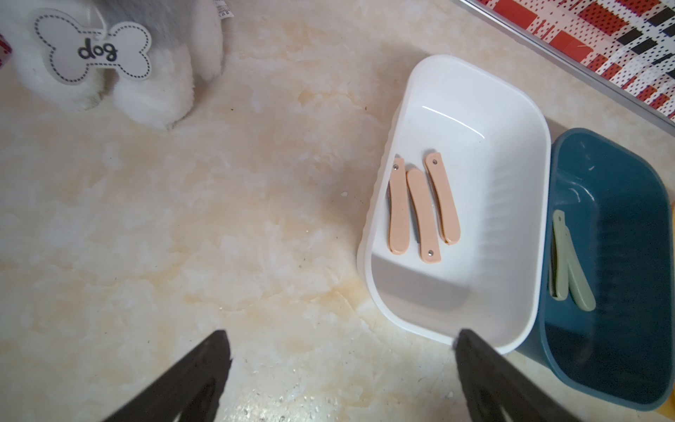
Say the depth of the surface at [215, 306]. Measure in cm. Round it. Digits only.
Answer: 21
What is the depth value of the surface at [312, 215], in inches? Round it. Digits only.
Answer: 10
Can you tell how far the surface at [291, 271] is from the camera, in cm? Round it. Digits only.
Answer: 23
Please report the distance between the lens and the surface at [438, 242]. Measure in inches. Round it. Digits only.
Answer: 10
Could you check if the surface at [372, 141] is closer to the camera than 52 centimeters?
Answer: Yes
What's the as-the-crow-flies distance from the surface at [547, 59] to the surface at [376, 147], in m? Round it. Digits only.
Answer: 0.33
